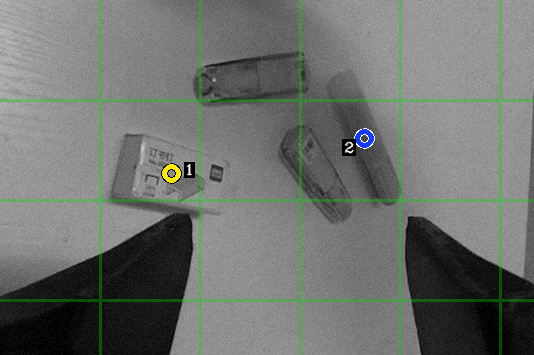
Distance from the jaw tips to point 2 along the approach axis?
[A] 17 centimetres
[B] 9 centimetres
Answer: A
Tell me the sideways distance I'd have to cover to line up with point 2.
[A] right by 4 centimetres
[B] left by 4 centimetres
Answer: A
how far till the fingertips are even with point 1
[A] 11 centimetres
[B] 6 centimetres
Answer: B
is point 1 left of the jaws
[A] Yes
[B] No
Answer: A
